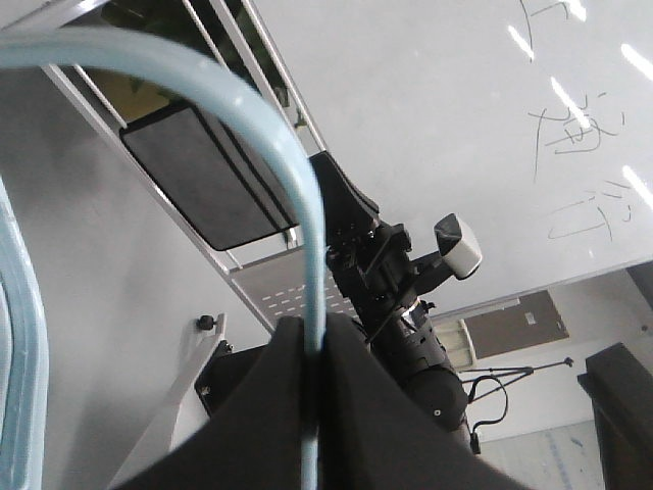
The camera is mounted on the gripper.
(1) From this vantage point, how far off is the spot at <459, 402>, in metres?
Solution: 0.45
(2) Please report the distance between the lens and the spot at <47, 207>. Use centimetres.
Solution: 141
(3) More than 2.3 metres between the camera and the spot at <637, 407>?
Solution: no
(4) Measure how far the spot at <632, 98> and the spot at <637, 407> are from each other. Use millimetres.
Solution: 711
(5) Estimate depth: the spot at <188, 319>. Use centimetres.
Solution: 189
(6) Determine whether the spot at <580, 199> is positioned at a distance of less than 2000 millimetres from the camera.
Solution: yes
